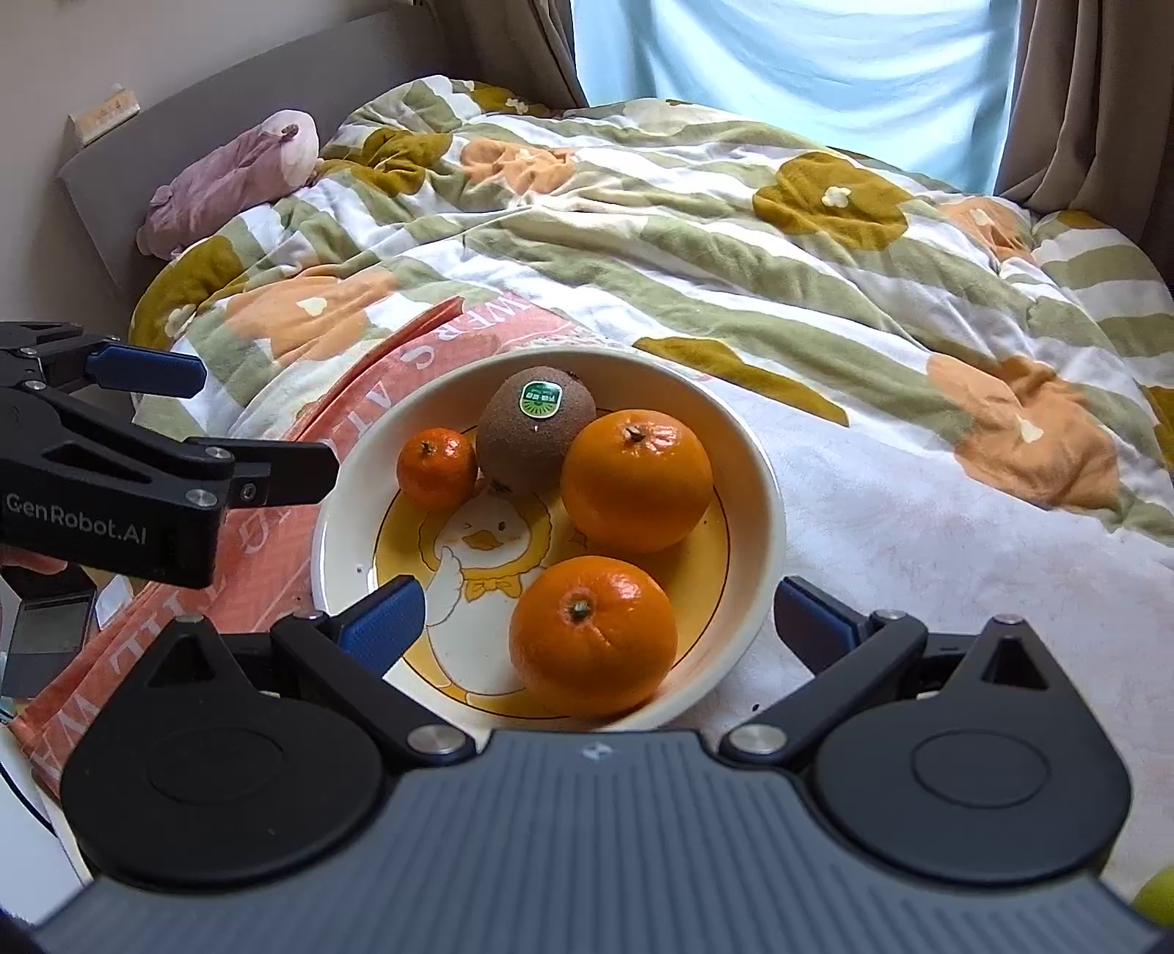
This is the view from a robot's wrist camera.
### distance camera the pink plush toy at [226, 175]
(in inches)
It's roughly 30.3 in from the lens.

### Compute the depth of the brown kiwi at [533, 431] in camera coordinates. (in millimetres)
239 mm, roughly.

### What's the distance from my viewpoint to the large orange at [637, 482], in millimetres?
It's about 206 mm away.

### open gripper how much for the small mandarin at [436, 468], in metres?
0.039 m, roughly.

